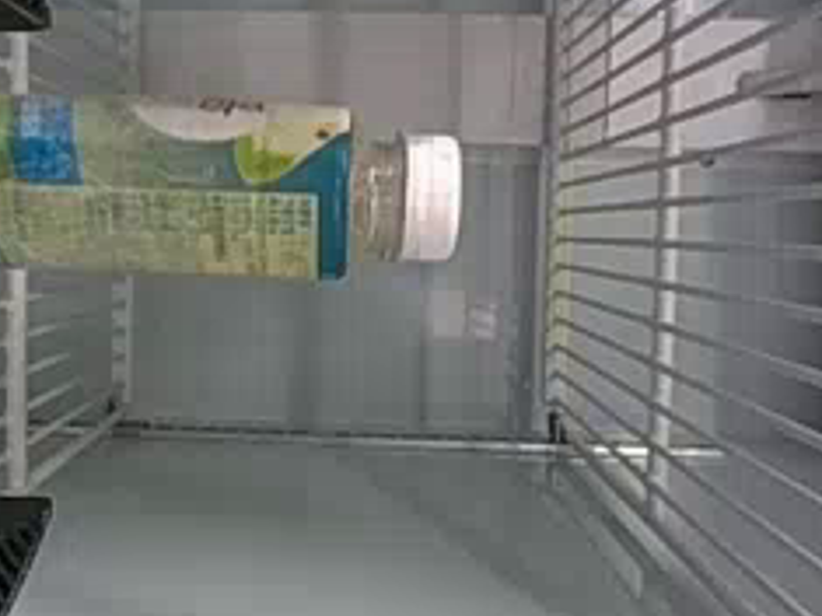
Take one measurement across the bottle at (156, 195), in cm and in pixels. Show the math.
Actual size ≈ 5.0 cm
Edges: (154, 270), (160, 102)
Apparent size = √((160 - 154)² + (270 - 102)²) = 168 px
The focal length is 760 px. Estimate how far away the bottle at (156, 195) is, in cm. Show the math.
Distance from the camera = focal length × actual size / apparent size = 760 × 5.0 / 168 = 22.6 cm
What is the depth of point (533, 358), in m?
0.518
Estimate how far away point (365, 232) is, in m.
0.238
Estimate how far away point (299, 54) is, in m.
0.494
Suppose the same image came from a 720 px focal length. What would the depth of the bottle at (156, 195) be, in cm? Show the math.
Distance from the camera = focal length × actual size / apparent size = 720 × 5.0 / 168 = 21.4 cm
